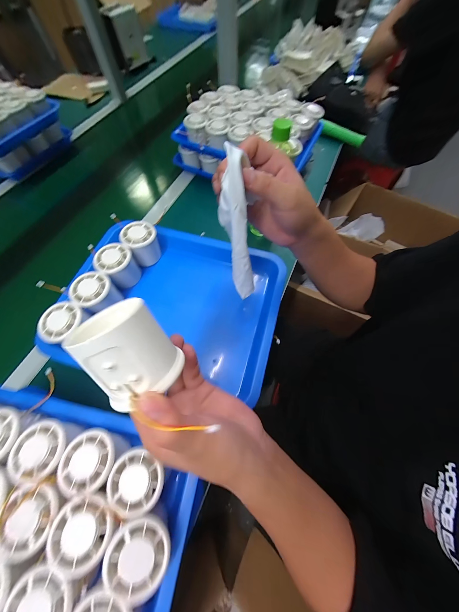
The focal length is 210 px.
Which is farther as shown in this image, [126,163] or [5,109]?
[126,163]

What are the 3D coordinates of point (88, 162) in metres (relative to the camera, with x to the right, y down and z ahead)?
(-0.510, -0.516, 0.765)

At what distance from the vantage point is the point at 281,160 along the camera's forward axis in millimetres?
224

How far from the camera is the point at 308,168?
63.8 centimetres

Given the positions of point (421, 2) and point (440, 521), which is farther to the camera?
point (421, 2)

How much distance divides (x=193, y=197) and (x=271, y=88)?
2.112ft

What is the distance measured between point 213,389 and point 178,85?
3.879 ft

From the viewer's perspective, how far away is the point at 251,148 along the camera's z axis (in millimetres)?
211

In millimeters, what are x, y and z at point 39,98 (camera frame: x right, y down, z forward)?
(-504, -551, 564)

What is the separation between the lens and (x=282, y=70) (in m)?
0.754

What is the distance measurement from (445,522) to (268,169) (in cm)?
32.7

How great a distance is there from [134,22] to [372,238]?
116.8 cm

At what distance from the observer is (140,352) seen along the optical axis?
0.417 ft

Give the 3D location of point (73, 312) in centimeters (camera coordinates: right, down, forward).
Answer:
(-21.6, 0.9, 29.5)

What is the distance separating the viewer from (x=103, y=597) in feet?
0.616

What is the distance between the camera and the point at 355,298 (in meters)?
0.351

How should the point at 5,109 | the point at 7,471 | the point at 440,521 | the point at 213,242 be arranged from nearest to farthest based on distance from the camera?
the point at 440,521 < the point at 7,471 < the point at 213,242 < the point at 5,109

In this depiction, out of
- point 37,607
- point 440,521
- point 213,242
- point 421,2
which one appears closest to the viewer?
point 440,521

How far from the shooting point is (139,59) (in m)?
0.836

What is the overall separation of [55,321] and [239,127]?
0.535 m

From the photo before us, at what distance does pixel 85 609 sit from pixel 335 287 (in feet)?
1.450

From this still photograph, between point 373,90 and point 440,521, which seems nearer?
point 440,521

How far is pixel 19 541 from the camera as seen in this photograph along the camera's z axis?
0.202 meters
